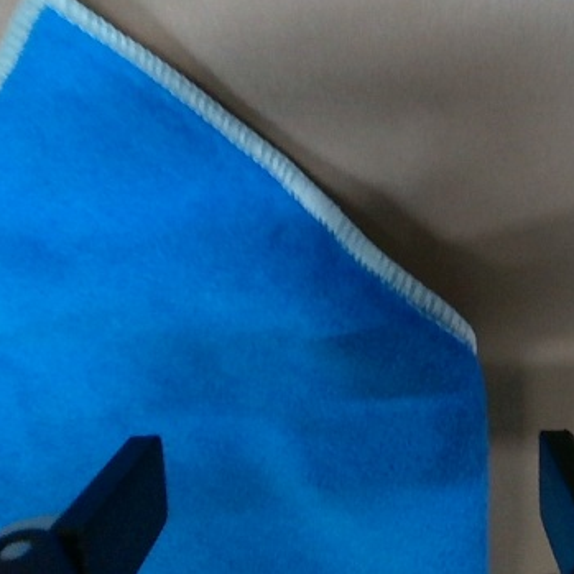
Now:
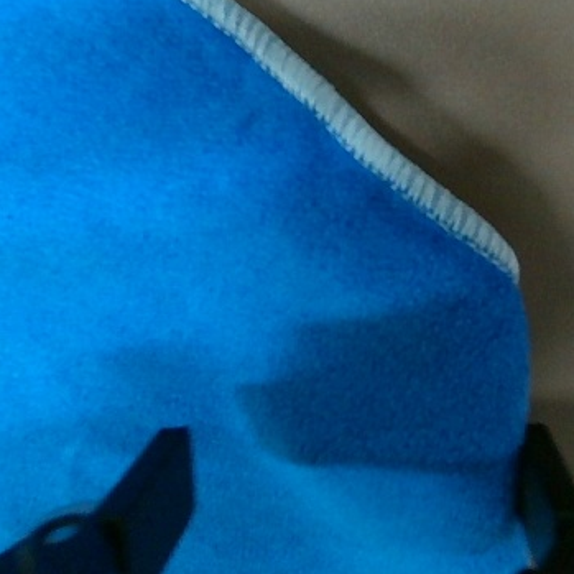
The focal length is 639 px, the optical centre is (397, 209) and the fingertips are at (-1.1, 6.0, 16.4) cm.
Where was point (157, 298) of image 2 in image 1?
[196, 357]
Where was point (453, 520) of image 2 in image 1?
[426, 527]
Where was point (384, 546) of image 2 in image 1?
[373, 552]
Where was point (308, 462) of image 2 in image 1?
[314, 486]
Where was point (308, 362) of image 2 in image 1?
[316, 406]
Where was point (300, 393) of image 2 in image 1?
[309, 431]
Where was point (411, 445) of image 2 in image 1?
[395, 467]
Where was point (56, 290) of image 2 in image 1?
[115, 349]
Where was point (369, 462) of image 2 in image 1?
[363, 483]
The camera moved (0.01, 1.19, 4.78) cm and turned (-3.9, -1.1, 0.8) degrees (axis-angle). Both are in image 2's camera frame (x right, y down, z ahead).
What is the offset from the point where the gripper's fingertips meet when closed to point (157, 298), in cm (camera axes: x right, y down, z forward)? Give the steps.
In image 1: (196, 357)
Lens distortion: small
Corrected for the turn = (196, 357) rotated by (3.9, 1.1, -0.8) degrees = (214, 314)
Shift in x = 214 - 157 = 57 px
Pixels from centre = 214 - 397 = -183 px
Depth = (focal length × move right - pixels from centre × move ahead) / shift = (639 × 0.01 - (-183) × 4.78) / 57 = (6.39 - (-874.74)) / 57 = 881.13 / 57 = 15.5 cm
Right of the camera = (x - centre x) × depth / focal length = (157 - 397) × 15.5 / 639 = -5.8 cm
Down from the camera = (y - centre y) × depth / focal length = (298 - 209) × 15.5 / 639 = 2.2 cm
Offset = (right, down, depth) - fingertips = (-5.8, 2.2, 15.5) - (-1.1, 6.0, 16.4) = (-4.7, -3.8, -0.9) cm
If I closed now, would that point be between the fingertips? no
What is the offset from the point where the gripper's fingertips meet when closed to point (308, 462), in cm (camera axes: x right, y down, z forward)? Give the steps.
In image 1: (314, 486)
Lens distortion: small, but there's too little parallax to triangulate reliably
Depth ≈ 15.0 cm
Right of the camera = (x - centre x) × depth / focal length = (308 - 397) × 15.0 / 639 = -2.1 cm
Down from the camera = (y - centre y) × depth / focal length = (462 - 209) × 15.0 / 639 = 5.9 cm
Offset = (right, down, depth) - fingertips = (-2.1, 5.9, 15.0) - (-1.1, 6.0, 16.4) = (-1.0, -0.1, -1.4) cm
If I closed now, would that point be between the fingertips? yes
